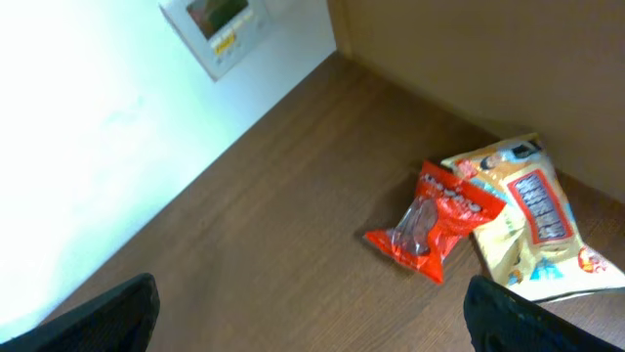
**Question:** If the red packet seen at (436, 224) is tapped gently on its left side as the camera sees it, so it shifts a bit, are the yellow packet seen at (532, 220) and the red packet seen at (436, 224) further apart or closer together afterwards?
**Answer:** closer together

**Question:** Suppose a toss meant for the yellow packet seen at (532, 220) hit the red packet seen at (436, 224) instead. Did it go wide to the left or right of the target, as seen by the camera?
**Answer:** left

